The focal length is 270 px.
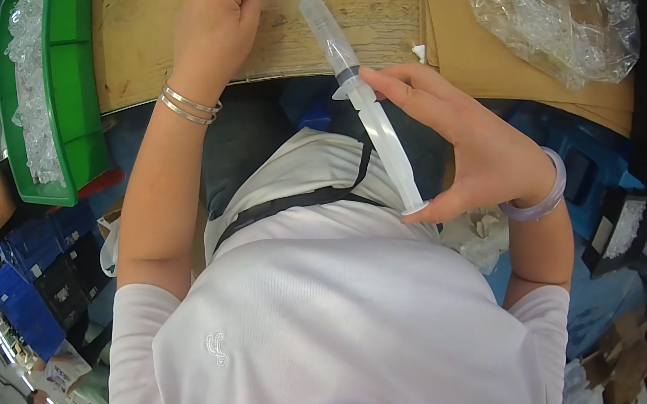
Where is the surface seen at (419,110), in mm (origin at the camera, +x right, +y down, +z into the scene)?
(59, -55, 150)

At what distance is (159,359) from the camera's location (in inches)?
5.00

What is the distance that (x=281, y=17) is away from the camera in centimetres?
20.2

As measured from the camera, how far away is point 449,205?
0.542 ft

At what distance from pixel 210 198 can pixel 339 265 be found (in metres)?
0.364

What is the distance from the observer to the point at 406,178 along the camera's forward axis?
176 mm

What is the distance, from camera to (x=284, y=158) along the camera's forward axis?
1.075 ft

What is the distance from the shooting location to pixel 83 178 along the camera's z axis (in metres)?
0.234

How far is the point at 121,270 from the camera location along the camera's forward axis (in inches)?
8.07

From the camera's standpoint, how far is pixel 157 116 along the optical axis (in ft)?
0.580

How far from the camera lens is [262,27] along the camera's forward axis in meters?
0.207

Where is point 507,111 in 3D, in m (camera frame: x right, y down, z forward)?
(0.687, -0.321, 0.776)

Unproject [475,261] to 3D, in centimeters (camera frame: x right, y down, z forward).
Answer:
(50.8, 20.1, 77.4)
